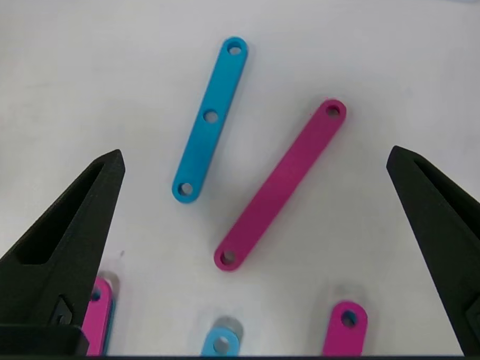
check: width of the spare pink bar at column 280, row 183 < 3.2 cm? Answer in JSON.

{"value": true}

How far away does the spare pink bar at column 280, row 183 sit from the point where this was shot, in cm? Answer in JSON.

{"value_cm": 20.9}

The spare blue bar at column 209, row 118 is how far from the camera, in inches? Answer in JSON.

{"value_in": 9.0}

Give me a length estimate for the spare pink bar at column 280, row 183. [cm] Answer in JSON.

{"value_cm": 12.7}

